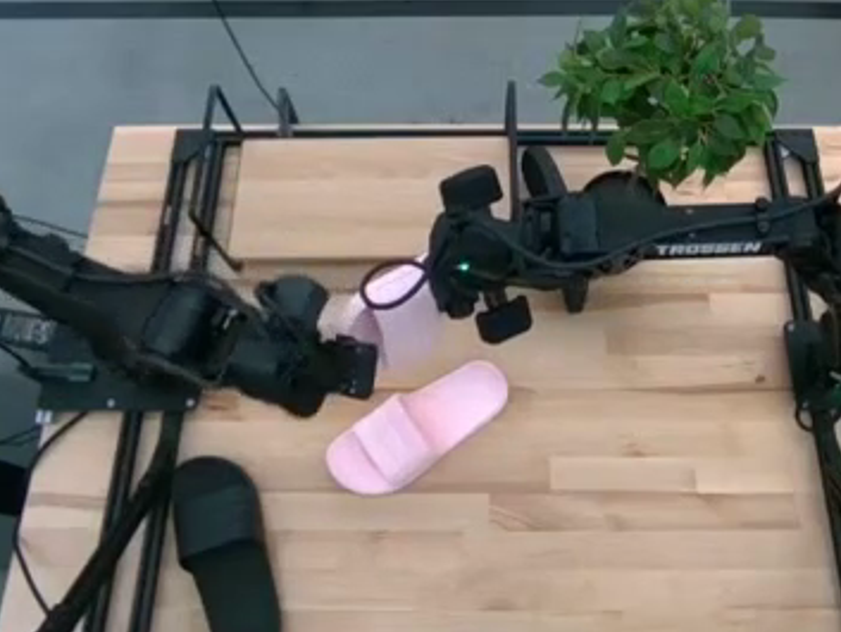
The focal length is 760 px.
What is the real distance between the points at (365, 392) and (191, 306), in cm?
18.6
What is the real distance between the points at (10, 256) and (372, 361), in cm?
32.5
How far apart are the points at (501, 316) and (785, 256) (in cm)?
30.1
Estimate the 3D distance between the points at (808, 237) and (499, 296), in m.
0.325
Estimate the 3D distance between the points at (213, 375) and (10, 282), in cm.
27.2
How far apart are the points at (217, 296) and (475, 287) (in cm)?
25.2
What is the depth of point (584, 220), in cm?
66.9
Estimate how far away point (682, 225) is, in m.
0.668
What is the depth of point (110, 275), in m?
0.648
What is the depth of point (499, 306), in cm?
82.6
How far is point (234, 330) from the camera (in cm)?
66.2
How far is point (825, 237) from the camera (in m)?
0.710
